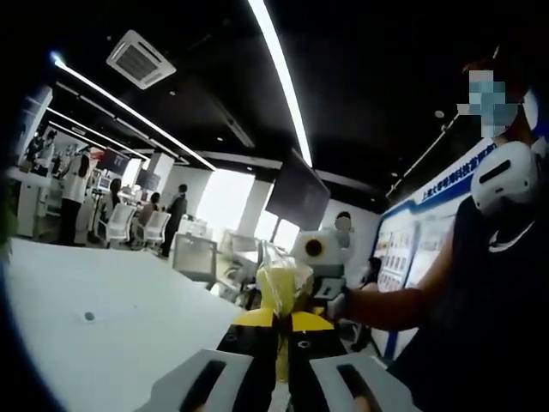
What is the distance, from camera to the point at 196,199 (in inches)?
208.05

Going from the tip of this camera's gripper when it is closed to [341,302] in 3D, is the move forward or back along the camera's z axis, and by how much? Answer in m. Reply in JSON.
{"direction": "forward", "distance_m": 0.094}

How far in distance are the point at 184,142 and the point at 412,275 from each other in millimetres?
5437

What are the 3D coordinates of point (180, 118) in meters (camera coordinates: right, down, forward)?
(-2.219, -2.245, 2.980)

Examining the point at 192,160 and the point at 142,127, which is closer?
the point at 142,127

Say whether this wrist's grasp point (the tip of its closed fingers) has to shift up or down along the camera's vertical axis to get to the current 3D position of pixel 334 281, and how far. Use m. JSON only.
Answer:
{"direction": "down", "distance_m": 0.032}

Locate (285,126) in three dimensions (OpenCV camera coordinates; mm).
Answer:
(35, -1682, 2893)

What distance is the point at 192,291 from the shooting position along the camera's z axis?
2.655 feet

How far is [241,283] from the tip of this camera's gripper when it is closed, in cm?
220.8

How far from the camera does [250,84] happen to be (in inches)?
77.47

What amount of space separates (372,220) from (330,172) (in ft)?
4.987

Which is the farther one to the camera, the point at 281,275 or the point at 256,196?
the point at 256,196

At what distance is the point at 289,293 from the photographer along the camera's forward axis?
10.9 cm

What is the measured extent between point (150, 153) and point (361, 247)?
7.324 metres

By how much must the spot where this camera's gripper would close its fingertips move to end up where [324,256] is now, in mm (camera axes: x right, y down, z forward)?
(58, -5, 110)

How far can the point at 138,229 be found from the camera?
2355mm

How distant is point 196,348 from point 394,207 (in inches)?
147.13

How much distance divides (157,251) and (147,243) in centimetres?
32.6

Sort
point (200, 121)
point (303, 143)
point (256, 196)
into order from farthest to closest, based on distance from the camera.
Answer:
point (256, 196) > point (200, 121) > point (303, 143)

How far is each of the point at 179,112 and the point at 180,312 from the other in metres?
3.806

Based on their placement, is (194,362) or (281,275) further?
(281,275)

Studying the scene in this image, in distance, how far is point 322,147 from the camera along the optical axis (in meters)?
3.045

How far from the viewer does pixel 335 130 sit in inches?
97.41

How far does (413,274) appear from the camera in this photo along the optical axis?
1598 millimetres

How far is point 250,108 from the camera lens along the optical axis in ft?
8.350

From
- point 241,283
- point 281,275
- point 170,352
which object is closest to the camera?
point 281,275

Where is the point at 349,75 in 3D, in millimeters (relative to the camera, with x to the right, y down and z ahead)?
(708, -1569, 1364)
